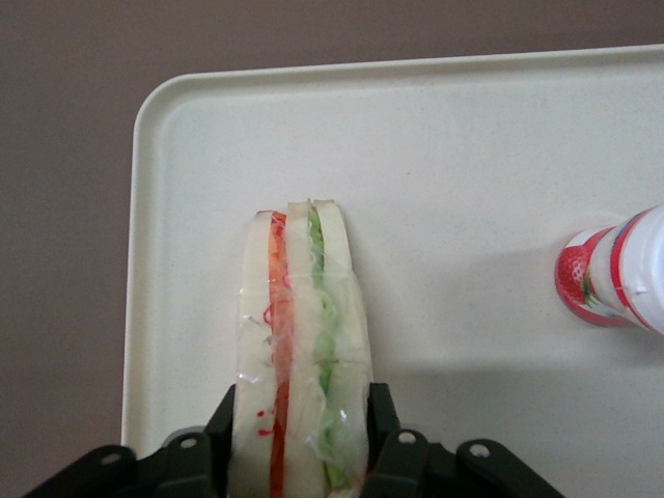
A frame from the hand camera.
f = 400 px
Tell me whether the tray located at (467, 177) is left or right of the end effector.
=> Right.
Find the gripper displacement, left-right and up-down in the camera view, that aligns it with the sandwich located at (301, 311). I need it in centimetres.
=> 0.1 cm to the left, then 3.2 cm up.
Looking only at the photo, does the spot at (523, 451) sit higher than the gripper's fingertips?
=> No.
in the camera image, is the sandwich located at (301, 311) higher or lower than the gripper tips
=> Higher.
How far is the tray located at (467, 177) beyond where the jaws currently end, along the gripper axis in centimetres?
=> 6.8 cm.
